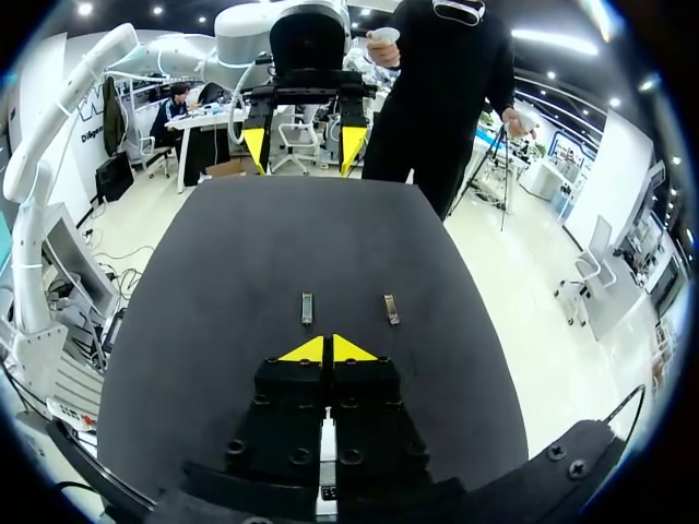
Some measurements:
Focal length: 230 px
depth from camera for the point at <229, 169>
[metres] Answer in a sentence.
The point at <229, 169> is at a depth of 1.913 m.
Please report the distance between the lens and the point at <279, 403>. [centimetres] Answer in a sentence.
The point at <279, 403> has a depth from the camera of 7.2 cm.
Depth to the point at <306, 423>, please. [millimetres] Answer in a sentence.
In this image, the depth of the point at <306, 423> is roughly 63 mm.
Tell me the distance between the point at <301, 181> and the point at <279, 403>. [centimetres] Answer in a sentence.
The point at <279, 403> lies at a distance from the point at <301, 181> of about 59.8 cm.
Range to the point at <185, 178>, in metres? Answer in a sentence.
The camera is separated from the point at <185, 178> by 1.951 m.
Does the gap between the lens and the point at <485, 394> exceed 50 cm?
No
